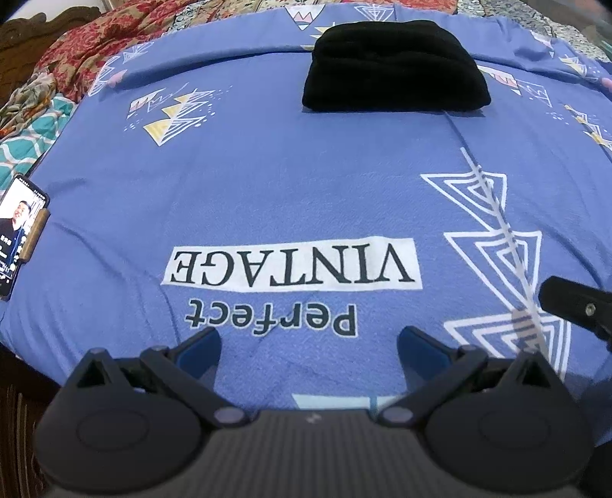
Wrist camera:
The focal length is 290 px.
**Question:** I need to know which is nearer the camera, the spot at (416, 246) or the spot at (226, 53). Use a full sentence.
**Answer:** Between the spot at (416, 246) and the spot at (226, 53), the one closer to the camera is the spot at (416, 246).

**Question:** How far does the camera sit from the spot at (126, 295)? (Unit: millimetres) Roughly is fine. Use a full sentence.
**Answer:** From where the picture was taken, the spot at (126, 295) is about 167 millimetres away.

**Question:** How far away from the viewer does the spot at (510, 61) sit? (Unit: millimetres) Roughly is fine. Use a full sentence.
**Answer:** The picture puts the spot at (510, 61) at a depth of 327 millimetres.

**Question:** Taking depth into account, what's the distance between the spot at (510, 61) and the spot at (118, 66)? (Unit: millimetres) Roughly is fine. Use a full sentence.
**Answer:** The spot at (118, 66) lies at a distance from the spot at (510, 61) of about 865 millimetres.

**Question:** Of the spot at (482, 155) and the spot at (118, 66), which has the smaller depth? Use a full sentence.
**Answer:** Depth-wise, of the spot at (482, 155) and the spot at (118, 66), the nearer is the spot at (482, 155).

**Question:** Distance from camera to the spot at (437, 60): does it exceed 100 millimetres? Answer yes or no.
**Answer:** Yes

